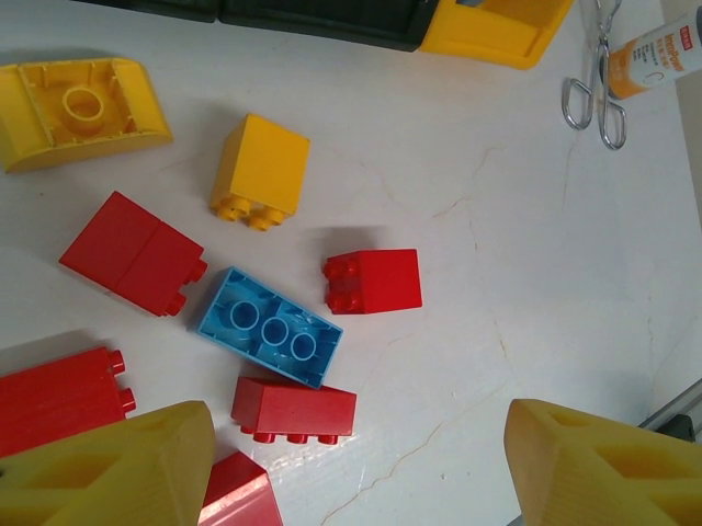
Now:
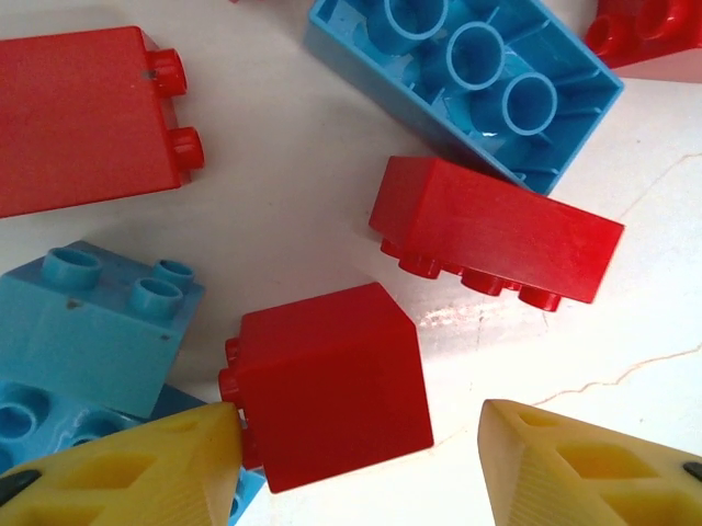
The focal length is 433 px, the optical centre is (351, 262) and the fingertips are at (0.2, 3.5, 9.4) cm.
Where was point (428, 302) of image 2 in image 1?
[272, 455]
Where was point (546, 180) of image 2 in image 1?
[318, 378]
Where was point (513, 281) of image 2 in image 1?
[312, 433]
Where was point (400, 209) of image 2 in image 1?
[250, 410]
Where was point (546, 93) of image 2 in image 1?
[310, 340]
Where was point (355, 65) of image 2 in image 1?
[219, 343]
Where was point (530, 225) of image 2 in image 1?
[313, 404]
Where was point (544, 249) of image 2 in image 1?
[322, 414]
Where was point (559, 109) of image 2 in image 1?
[318, 343]
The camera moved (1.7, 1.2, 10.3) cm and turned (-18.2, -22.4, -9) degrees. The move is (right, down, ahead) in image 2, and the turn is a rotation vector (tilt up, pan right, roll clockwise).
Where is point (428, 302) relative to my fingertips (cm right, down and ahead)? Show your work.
In image 1: (272, 455)
Lens distortion: small
Corrected for the turn = (272, 455) rotated by (18.2, 22.4, 9) degrees = (427, 305)
Parallax in y = 305 − 302 = 3 px, too small to triangulate
Depth by eye ≈ 12.4 cm
Right of the camera = (x − centre x) × depth ÷ focal length = (428 − 351) × 12.4 ÷ 433 = 2.2 cm
Down from the camera = (y − centre y) × depth ÷ focal length = (302 − 262) × 12.4 ÷ 433 = 1.1 cm
Offset = (right, down, depth) − fingertips = (2.2, 1.1, 12.4) − (0.2, 3.5, 9.4) = (2.0, -2.4, 3.0) cm
Between the fingers? no
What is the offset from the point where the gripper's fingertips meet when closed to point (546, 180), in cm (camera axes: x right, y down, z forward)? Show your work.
In image 1: (318, 378)
Lens distortion: small
Corrected for the turn = (318, 378) rotated by (18.2, 22.4, 9) degrees = (484, 246)
Parallax in y = 246 − 180 = 66 px
Pixels from centre = 246 − 262 = -16 px
Depth = (focal length × move down − pixels from centre × move ahead) ÷ parallax = (433 × 1.2 − (-16) × 10.3) ÷ 66 = (519.6 − (-164.8)) ÷ 66 = 684.4 ÷ 66 = 10.4 cm
Right of the camera = (x − centre x) × depth ÷ focal length = (546 − 351) × 10.4 ÷ 433 = 4.7 cm
Down from the camera = (y − centre y) × depth ÷ focal length = (180 − 262) × 10.4 ÷ 433 = -2.0 cm
Offset = (right, down, depth) − fingertips = (4.7, -2.0, 10.4) − (0.2, 3.5, 9.4) = (4.5, -5.5, 1.0) cm
Between the fingers? no
